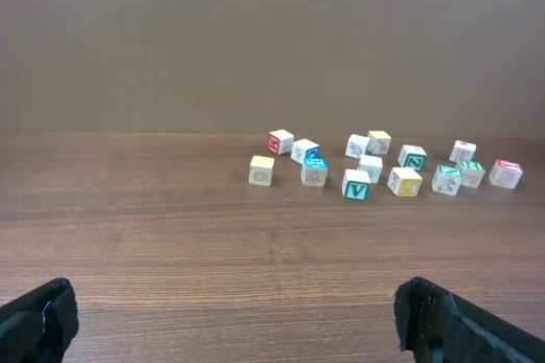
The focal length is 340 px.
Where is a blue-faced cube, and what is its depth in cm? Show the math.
Position in the image: (315, 168)
Opposite edges: (314, 158), (314, 185)
Apparent span = 185 − 158 = 27 px
Physical span ≈ 3.8 cm
Depth = focal length × physical span / apparent span = 340 × 3.8 / 27 = 47.9 cm
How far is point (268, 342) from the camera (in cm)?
26.9
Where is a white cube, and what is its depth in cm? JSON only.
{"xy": [505, 175], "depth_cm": 49.7}
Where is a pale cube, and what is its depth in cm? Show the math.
Position in the image: (260, 162)
Opposite edges: (259, 184), (262, 157)
Apparent span = √((262 − 259)² + (184 − 157)²) = 27 px
Physical span ≈ 3.8 cm
Depth = focal length × physical span / apparent span = 340 × 3.8 / 27 = 47.9 cm
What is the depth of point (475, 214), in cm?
43.5
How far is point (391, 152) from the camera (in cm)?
58.8
